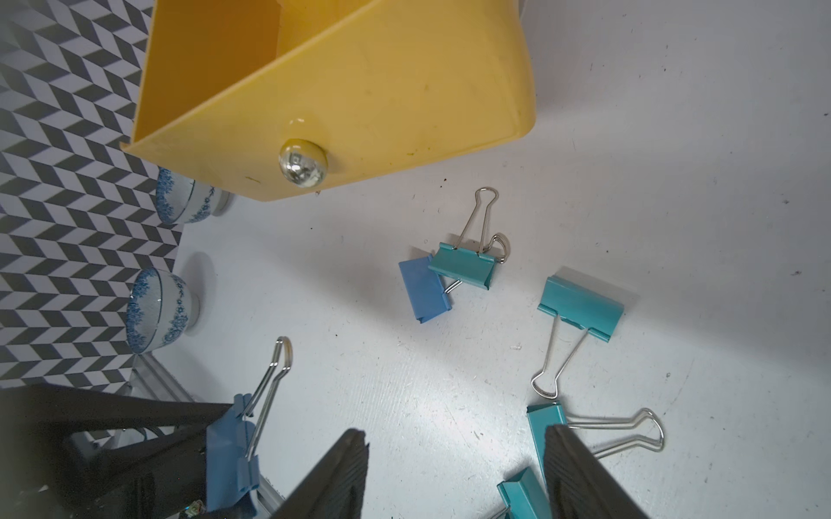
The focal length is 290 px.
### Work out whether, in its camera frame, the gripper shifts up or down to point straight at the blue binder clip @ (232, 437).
down

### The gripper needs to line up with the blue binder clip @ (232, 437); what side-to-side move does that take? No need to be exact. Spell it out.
eleven centimetres left

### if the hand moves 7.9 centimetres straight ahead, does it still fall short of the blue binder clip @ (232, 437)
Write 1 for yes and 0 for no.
0

